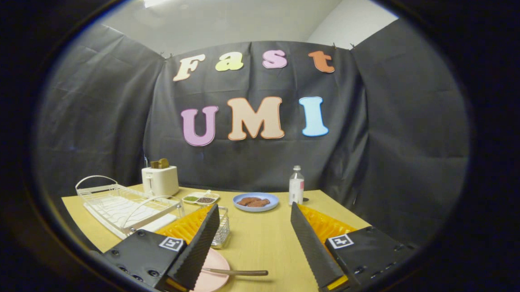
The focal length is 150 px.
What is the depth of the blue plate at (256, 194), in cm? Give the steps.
Actual size ≈ 19.2 cm
Opposite edges: (233, 202), (278, 202)
Size in the image = 278 - 233 = 45 px
Distance from the camera = focal length * actual size / size in the image = 150 * 19.2 / 45 = 64.0 cm
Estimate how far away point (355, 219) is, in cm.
36.4
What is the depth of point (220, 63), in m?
0.994
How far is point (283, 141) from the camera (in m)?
0.931
